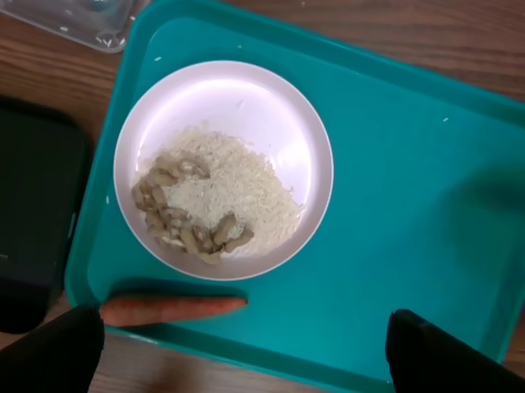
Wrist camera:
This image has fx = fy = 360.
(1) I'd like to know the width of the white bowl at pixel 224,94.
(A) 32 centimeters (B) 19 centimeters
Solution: B
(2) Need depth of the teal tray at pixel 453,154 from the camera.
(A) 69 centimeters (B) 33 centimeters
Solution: B
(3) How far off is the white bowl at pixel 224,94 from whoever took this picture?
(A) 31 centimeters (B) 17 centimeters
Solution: A
